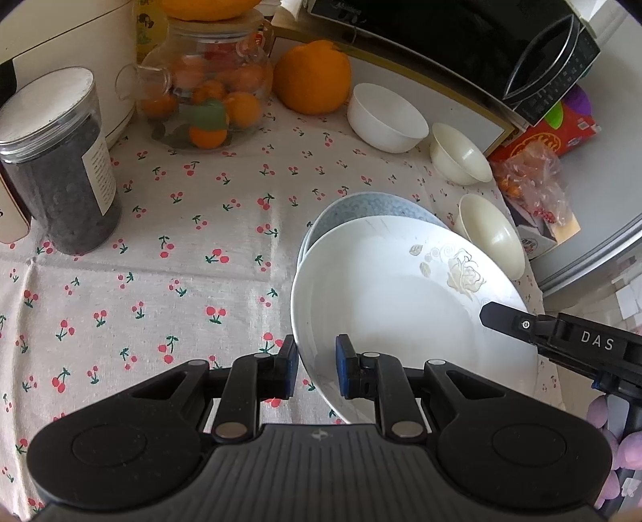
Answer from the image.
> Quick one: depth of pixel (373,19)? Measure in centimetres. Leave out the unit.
25
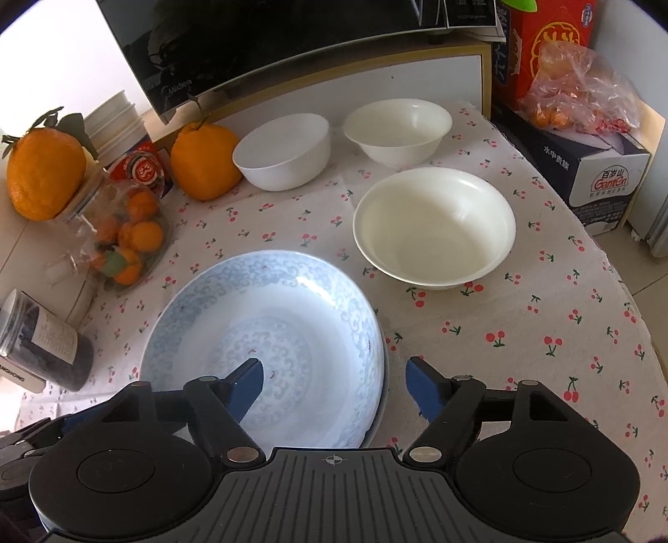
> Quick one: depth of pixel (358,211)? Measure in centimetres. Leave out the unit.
22
